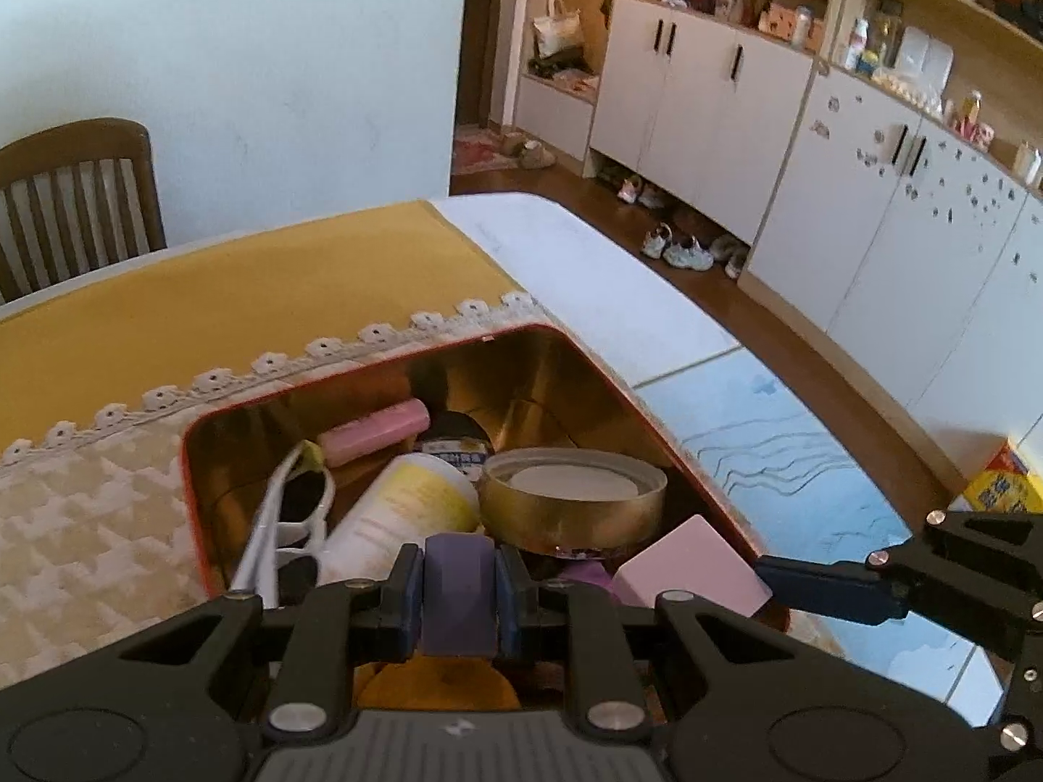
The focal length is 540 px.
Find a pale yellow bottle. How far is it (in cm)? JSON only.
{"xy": [402, 517], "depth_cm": 19.4}
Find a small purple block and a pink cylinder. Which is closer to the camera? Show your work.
Small purple block: pixel (459, 585), depth ~ 12.8 cm
Pink cylinder: pixel (375, 433), depth ~ 24.3 cm
Compare the depths: 12.8 < 24.3
Closer to the camera: small purple block
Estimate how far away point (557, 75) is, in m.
2.372
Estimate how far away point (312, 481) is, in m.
0.224
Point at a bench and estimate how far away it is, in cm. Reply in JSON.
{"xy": [29, 538], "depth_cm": 21.9}
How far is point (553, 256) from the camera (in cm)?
43.6
